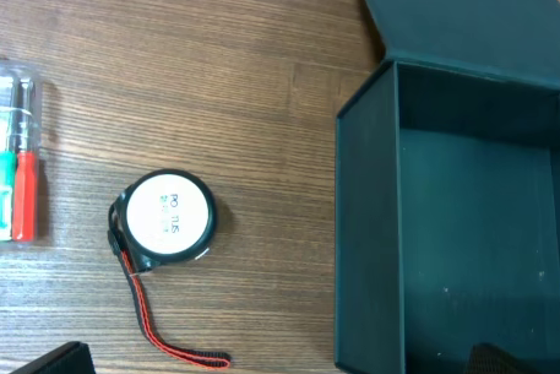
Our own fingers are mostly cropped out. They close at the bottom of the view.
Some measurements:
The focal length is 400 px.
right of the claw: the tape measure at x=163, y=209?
no
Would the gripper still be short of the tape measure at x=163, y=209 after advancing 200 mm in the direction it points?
no
